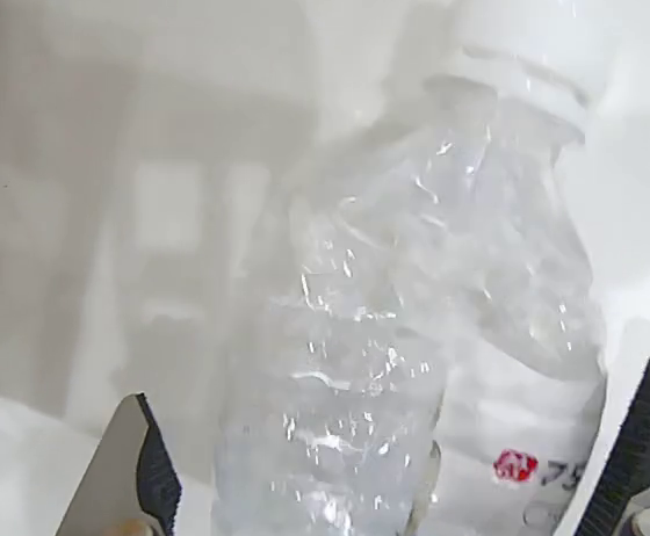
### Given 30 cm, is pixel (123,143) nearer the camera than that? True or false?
True.

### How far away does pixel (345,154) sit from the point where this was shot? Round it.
15 cm from the camera.

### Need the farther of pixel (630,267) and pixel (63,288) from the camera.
Pixel (63,288) is further.

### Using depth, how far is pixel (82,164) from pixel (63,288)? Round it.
4 cm or so.

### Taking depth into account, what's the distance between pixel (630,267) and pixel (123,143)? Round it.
Roughly 14 cm.

